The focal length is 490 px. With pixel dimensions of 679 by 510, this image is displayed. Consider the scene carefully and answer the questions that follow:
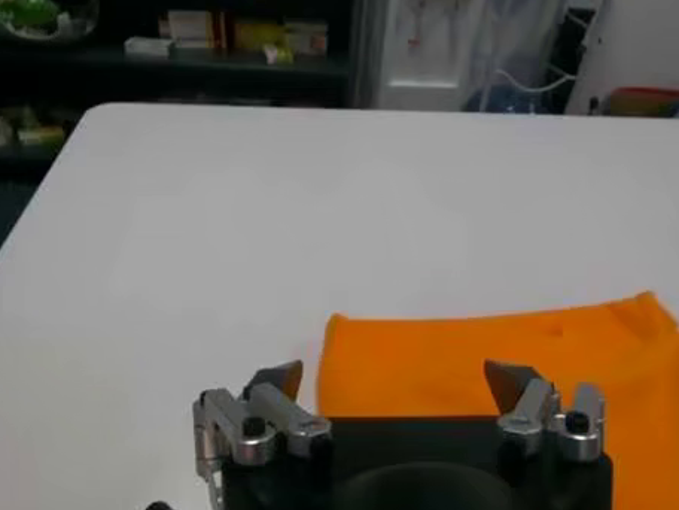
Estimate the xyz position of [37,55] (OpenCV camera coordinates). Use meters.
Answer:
(-0.875, -0.578, 1.477)

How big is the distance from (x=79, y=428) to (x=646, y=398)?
33.2 centimetres

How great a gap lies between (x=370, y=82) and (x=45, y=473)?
5.110 feet

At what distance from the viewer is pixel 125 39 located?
5.329 feet

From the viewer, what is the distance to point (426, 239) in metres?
0.419

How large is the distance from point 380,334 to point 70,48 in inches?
62.99

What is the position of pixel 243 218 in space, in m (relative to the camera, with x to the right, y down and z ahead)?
(-0.081, -0.031, 0.424)

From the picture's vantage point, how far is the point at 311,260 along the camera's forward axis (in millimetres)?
391

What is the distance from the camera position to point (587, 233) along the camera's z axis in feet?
1.446

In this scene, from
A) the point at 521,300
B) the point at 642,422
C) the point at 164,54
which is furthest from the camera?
the point at 164,54

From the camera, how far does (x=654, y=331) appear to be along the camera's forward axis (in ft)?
1.103

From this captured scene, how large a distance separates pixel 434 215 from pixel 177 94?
159.6 cm

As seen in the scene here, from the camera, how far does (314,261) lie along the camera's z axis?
38.9cm

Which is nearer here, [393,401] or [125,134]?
[393,401]

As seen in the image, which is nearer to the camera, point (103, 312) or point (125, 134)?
point (103, 312)

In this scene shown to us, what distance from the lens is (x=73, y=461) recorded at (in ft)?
0.870

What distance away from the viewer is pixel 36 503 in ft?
0.818

